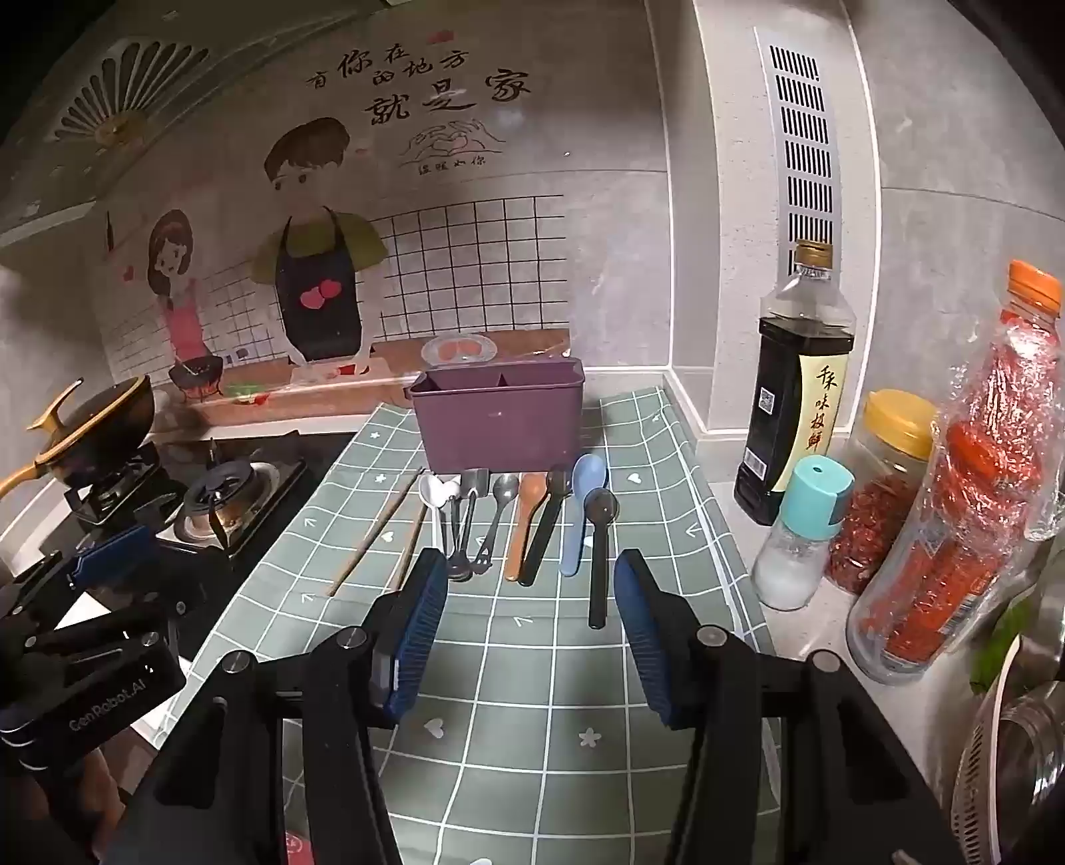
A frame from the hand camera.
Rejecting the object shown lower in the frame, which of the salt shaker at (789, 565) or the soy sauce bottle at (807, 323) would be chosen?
the soy sauce bottle
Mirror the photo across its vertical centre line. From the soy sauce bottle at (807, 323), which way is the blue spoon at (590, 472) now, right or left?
right
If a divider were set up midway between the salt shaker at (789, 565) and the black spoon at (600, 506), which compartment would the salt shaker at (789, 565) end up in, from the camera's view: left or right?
right
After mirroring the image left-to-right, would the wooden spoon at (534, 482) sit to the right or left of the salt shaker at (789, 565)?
right
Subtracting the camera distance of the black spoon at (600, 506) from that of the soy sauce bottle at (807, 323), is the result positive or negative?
negative
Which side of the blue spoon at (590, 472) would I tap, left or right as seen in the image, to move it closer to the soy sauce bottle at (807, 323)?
left
